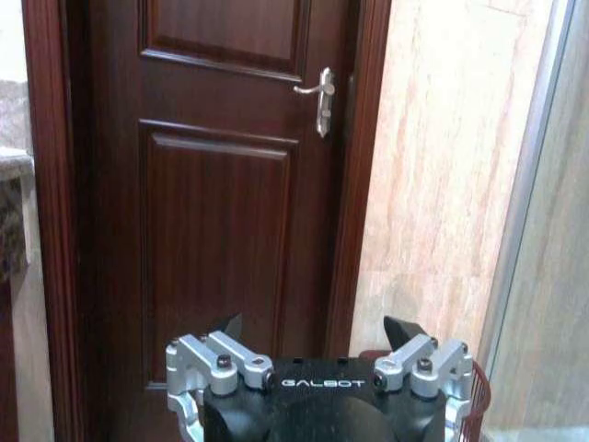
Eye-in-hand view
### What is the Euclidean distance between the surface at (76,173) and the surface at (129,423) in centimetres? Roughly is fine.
65 cm

